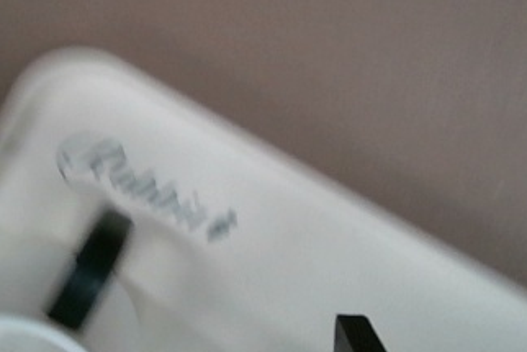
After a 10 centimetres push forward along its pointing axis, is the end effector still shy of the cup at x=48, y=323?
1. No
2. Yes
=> 1. No
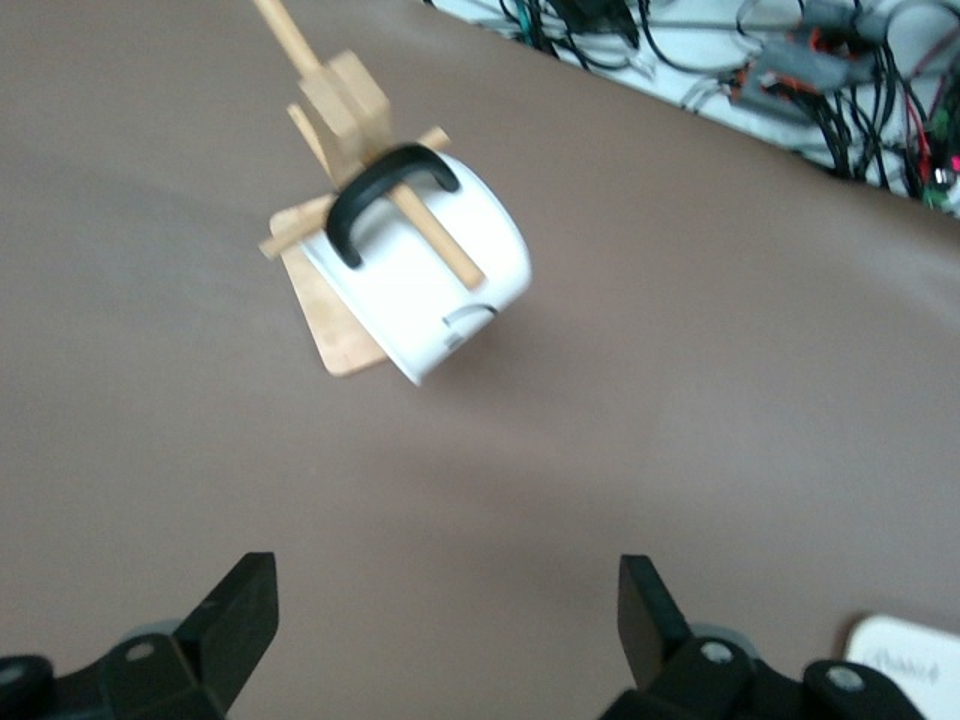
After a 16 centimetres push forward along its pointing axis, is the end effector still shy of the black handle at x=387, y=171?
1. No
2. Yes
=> 1. No
